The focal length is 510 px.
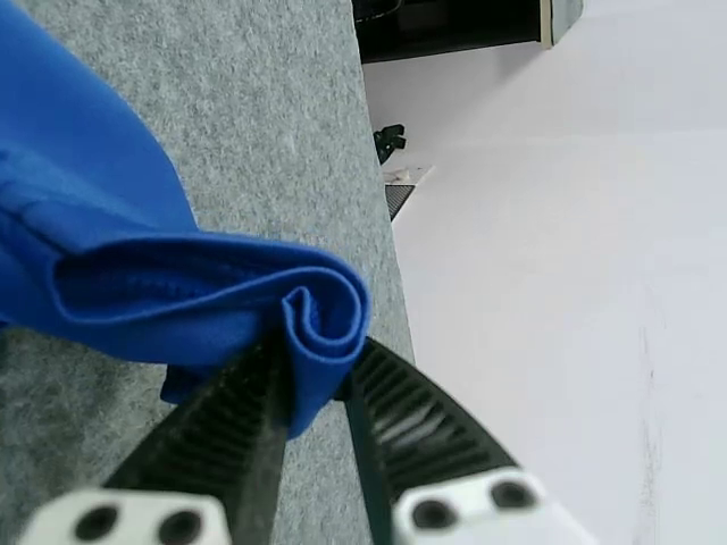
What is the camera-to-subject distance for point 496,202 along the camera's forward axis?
1245 millimetres

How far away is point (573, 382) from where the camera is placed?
0.725 meters

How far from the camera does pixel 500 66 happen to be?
1.630 meters

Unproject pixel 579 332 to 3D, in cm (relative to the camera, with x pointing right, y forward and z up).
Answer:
(34.4, 80.2, -10.0)

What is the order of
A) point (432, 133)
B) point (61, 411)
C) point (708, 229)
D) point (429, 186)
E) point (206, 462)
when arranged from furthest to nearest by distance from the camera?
point (432, 133)
point (429, 186)
point (708, 229)
point (61, 411)
point (206, 462)

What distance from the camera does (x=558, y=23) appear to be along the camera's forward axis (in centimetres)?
150.3

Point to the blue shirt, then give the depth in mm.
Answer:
[138, 261], 121 mm

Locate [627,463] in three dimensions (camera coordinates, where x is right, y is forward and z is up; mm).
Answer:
(314, 604, -229)

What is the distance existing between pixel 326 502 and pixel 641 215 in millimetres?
910

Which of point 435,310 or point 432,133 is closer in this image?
point 435,310

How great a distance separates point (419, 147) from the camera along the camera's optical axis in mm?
1735

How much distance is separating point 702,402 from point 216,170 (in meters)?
0.659

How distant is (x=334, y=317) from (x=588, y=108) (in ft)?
5.070

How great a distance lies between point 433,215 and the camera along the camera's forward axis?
50.43 inches

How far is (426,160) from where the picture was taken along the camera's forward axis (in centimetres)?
164.5

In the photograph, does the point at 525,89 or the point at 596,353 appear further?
the point at 525,89

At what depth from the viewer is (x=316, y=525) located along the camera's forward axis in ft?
1.217

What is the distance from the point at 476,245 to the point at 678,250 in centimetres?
36.4
